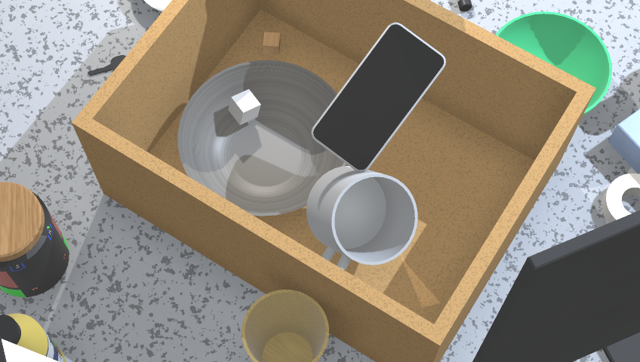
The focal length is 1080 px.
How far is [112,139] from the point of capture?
1.014 metres

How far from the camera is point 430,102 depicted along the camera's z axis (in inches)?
47.94

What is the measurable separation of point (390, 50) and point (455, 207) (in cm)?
20.8

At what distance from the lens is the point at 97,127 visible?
1.018 m

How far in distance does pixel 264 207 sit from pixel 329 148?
0.124 meters

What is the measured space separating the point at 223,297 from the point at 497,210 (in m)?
0.308

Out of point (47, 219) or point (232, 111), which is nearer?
point (47, 219)

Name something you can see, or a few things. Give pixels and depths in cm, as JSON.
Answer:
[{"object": "block", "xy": [272, 43], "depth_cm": 122.9}]

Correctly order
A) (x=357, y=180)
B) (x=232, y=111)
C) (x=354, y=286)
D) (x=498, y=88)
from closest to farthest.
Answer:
(x=354, y=286)
(x=357, y=180)
(x=498, y=88)
(x=232, y=111)

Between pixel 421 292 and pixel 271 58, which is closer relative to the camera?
pixel 421 292

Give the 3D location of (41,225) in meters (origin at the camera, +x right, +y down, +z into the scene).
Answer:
(-0.267, 0.042, 1.038)

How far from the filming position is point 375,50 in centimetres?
105.4

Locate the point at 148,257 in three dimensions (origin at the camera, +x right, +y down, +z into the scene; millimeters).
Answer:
(-182, 81, 1146)

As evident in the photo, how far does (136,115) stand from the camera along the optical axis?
3.645 ft

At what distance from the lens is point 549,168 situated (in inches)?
40.60

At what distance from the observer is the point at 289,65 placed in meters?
1.180

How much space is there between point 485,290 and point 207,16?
410 mm

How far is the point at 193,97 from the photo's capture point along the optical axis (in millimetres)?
1163
